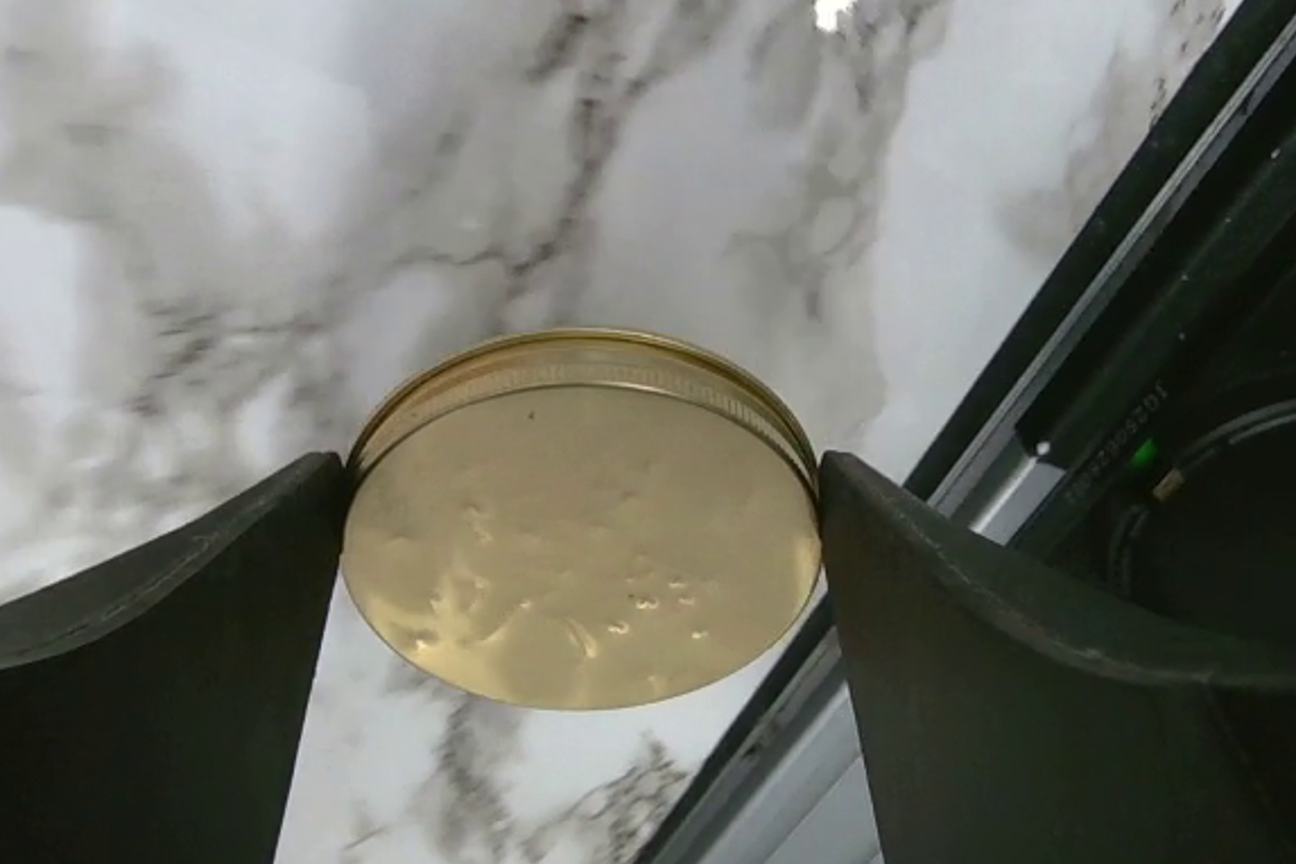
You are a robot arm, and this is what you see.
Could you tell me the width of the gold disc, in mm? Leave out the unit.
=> 76
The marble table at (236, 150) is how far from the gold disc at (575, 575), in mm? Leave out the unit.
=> 96
